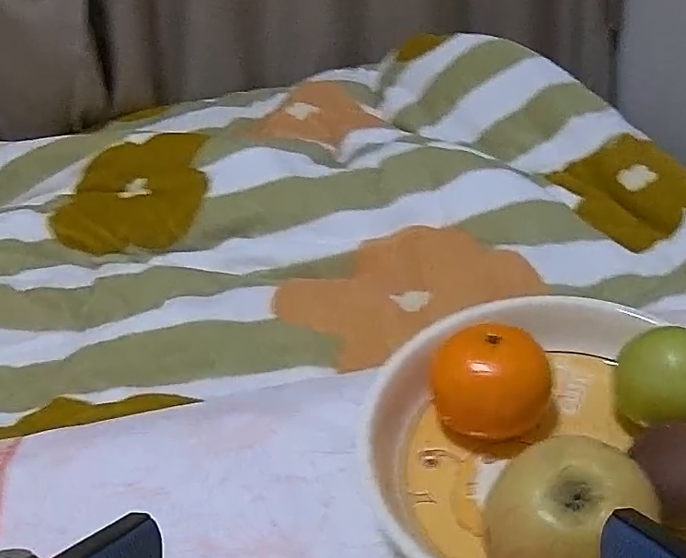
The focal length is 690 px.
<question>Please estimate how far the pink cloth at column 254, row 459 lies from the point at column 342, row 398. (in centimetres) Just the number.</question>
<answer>6.3</answer>
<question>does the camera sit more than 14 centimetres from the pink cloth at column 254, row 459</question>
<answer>yes</answer>
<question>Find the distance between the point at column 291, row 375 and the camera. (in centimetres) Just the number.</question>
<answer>65.7</answer>
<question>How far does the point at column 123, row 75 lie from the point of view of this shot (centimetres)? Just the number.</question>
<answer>121.6</answer>
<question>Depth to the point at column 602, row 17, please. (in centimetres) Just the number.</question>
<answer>130.7</answer>
